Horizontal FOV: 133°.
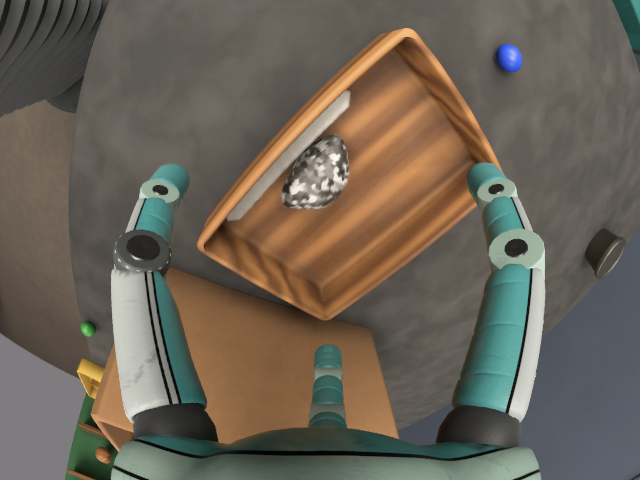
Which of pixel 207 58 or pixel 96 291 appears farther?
pixel 96 291

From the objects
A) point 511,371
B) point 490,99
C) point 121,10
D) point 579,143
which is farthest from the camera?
point 579,143

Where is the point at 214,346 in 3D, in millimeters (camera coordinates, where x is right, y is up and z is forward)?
(-97, -98, 228)

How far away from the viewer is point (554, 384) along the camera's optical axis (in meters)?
0.642

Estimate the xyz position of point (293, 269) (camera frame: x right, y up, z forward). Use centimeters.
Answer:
(-2.7, -3.0, 28.2)

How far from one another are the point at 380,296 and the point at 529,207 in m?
0.226

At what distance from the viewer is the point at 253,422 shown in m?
0.189

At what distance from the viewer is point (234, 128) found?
20.0 centimetres

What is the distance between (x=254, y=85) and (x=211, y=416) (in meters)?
0.258

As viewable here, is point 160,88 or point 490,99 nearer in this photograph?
point 160,88

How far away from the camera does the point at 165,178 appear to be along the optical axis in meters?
0.098

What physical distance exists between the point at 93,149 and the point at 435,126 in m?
0.308

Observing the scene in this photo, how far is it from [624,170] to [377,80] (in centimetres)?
48.2

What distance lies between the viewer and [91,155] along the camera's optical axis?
188 mm

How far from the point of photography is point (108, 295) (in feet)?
0.954

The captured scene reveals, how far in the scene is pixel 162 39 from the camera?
0.147 metres

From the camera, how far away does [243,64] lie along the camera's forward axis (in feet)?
0.560

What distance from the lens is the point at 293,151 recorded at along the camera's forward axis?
0.660 feet

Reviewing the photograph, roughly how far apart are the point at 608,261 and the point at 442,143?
0.447 m

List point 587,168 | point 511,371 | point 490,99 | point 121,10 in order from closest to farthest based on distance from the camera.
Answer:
point 511,371 → point 121,10 → point 490,99 → point 587,168

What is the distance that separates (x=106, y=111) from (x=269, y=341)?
26.9cm

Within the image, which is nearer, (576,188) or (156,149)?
(156,149)

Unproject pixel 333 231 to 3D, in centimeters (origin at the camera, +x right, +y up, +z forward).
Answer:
(1.3, 0.8, 26.1)
